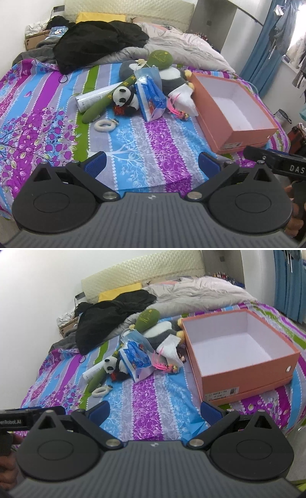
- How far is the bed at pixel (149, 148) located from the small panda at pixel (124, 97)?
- approximately 0.173 meters
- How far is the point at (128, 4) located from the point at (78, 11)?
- approximately 0.682 meters
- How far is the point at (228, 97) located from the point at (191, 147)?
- approximately 0.455 meters
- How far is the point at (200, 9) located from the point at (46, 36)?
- approximately 2.154 meters
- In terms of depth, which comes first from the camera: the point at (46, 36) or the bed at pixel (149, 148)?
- the bed at pixel (149, 148)
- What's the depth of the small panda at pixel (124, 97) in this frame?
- approximately 0.433 meters
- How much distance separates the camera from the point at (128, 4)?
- approximately 1.419 meters
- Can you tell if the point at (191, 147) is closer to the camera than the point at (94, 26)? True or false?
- true
